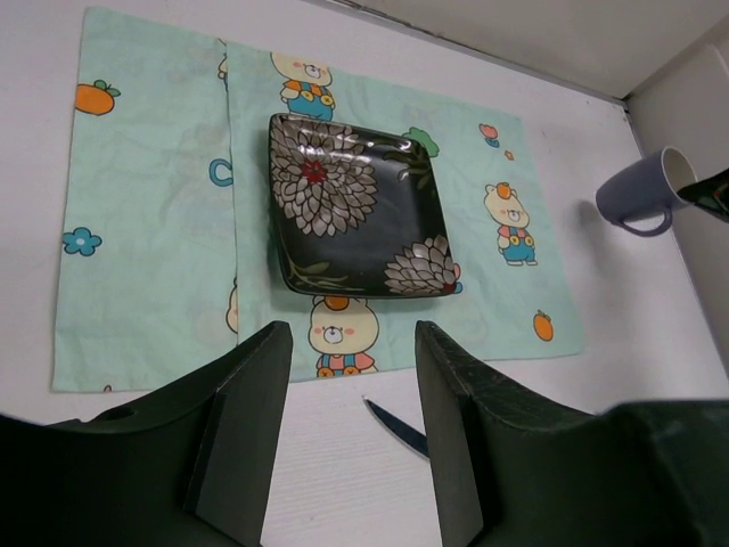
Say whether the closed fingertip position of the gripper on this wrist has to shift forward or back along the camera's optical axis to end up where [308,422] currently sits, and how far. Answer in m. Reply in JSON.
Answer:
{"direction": "forward", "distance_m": 0.225}

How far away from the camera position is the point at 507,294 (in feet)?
1.742

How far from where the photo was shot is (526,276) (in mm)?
557

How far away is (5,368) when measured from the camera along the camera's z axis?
0.963 feet

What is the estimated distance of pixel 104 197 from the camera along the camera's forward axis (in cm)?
35.8

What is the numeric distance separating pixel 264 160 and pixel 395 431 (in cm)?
28.8

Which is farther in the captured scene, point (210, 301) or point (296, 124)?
point (296, 124)

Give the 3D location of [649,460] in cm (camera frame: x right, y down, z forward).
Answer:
(2.0, 1.3, 3.2)

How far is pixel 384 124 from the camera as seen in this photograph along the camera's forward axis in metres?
0.534

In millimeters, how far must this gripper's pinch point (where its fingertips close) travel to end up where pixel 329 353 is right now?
260

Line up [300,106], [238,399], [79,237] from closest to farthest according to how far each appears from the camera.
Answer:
1. [238,399]
2. [79,237]
3. [300,106]

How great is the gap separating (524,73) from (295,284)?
581mm

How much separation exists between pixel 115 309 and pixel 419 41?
534 millimetres

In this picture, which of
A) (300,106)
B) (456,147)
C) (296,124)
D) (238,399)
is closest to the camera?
(238,399)

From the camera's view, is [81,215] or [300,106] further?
[300,106]

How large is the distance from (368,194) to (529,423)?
42.8cm

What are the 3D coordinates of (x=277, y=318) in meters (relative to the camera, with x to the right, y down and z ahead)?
(-0.079, 0.034, 0.390)

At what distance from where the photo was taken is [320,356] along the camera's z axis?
39.8 cm

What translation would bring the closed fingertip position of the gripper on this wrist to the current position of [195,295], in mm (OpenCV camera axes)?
(-136, -3, 216)

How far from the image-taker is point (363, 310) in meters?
0.435

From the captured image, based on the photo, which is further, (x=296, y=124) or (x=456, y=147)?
(x=456, y=147)

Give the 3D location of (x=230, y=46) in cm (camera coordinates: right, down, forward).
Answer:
(-14.5, -24.8, 46.9)

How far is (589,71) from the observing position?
80.6cm

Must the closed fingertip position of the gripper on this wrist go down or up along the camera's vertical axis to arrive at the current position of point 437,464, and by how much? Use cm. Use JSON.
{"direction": "down", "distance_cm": 2.7}

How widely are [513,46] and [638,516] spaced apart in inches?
32.57

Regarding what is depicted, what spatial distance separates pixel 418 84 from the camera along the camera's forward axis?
59.1cm

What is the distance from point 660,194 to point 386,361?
16.79 inches
